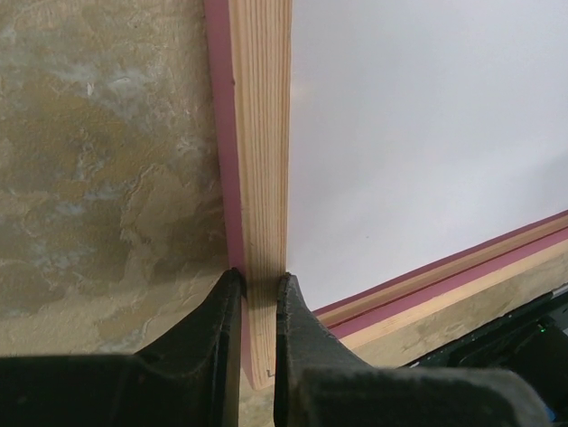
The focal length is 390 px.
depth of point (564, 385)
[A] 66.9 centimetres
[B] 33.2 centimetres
[B]
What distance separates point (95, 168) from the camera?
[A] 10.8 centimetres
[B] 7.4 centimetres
[A]
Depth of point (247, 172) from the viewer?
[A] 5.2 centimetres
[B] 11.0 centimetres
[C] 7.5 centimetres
[B]
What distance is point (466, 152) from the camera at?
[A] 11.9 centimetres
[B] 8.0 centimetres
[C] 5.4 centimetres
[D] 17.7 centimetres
[D]
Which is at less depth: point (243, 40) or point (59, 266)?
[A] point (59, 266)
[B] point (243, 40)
[B]
